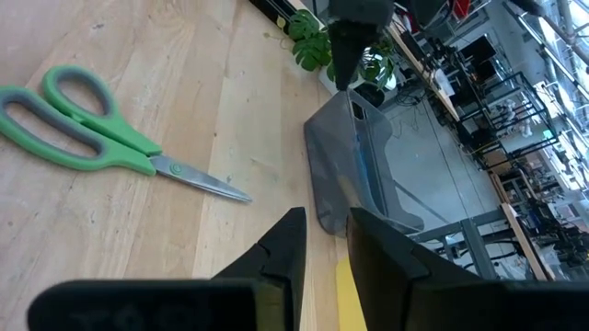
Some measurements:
gripper has to go right for the green scissors? Answer: no
Along the gripper's pointing direction, how far is the fingertip plane from the green scissors? Answer: 0.11 metres
